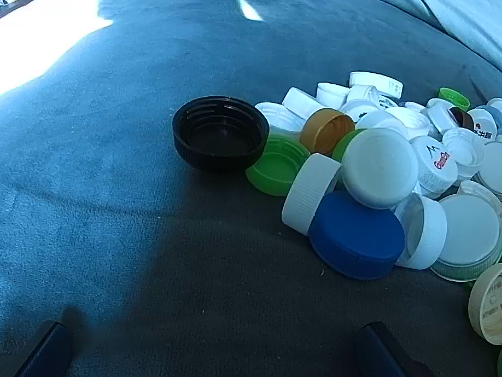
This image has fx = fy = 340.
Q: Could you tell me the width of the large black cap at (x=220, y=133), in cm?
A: I'd estimate 4.0 cm.
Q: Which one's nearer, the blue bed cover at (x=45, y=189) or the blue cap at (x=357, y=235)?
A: The blue cap is closest.
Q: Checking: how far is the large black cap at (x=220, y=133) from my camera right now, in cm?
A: Looks like 14.0 cm.
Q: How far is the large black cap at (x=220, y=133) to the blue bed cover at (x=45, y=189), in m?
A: My estimate is 0.087 m.
